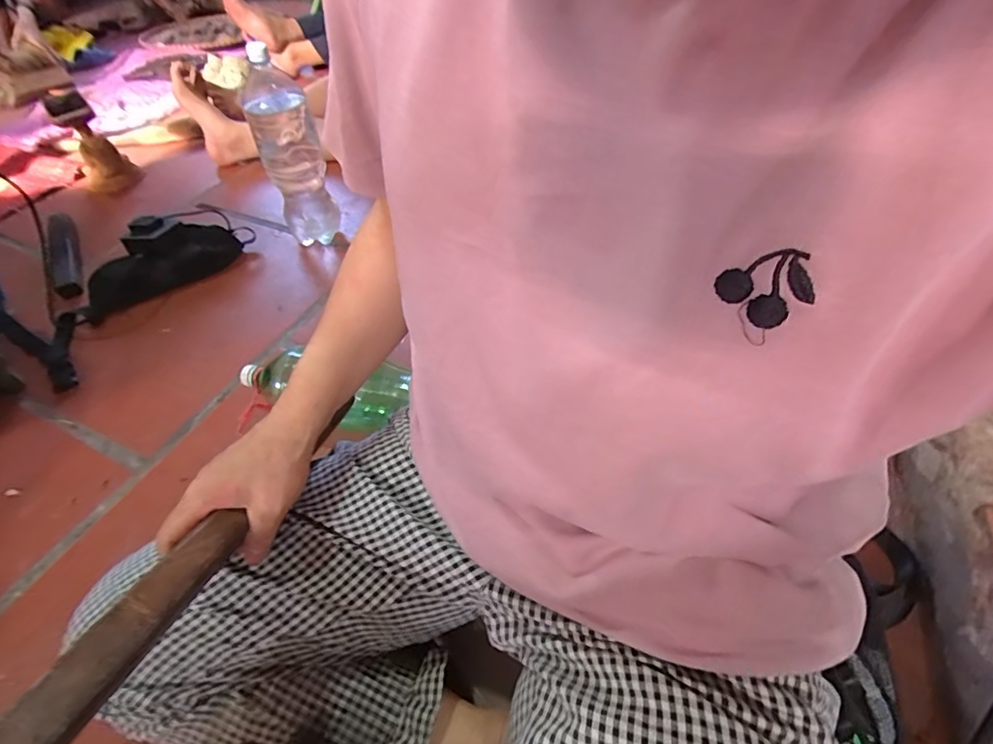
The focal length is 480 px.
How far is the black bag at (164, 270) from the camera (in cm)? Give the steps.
Edge pixels: (83, 312), (244, 242)
True size ≈ 31.4 cm
Apparent size = √((244 − 83)² + (312 − 242)²) = 176 px
Depth = focal length × true size ÷ apparent size = 480 × 31.4 ÷ 176 = 85.6 cm
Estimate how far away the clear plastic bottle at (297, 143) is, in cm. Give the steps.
Edge pixels: (251, 40), (325, 245)
True size ≈ 40.1 cm
Apparent size = √((325 − 251)² + (245 − 40)²) = 218 px
Depth = focal length × true size ÷ apparent size = 480 × 40.1 ÷ 218 = 88.3 cm
